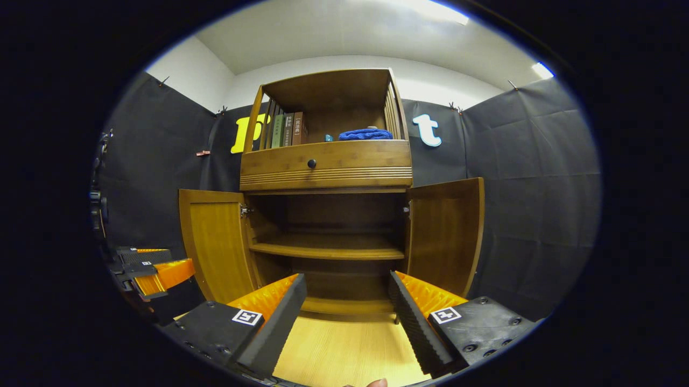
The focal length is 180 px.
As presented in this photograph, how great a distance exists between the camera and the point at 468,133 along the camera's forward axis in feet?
3.344

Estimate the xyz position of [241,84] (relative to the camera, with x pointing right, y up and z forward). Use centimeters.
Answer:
(-97.6, 121.4, 106.1)

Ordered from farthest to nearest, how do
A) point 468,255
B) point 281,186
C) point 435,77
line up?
1. point 435,77
2. point 281,186
3. point 468,255

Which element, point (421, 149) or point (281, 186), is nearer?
point (281, 186)

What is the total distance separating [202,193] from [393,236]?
765 millimetres

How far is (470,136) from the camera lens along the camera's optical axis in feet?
3.295

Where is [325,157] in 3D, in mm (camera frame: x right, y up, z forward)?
(-58, 136, 497)

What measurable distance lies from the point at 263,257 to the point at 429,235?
640 mm

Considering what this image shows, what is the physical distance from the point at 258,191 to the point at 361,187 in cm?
33.5

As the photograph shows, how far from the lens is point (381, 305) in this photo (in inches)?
24.23

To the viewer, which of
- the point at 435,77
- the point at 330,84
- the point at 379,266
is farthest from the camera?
the point at 435,77

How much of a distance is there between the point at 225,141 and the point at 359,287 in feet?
4.493

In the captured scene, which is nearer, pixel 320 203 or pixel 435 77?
pixel 320 203

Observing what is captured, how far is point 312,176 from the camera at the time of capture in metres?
0.493

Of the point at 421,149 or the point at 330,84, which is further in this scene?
the point at 421,149

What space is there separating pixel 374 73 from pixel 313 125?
0.492 metres

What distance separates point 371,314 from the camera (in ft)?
1.865

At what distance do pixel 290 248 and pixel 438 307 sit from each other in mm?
591

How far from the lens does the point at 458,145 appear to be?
1.065 m

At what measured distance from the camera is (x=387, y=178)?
0.473 m

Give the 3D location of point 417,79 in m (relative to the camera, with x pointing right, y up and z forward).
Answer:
(0.670, 1.241, 1.142)

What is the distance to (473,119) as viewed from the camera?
3.066 feet

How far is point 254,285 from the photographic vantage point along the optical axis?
0.531 m
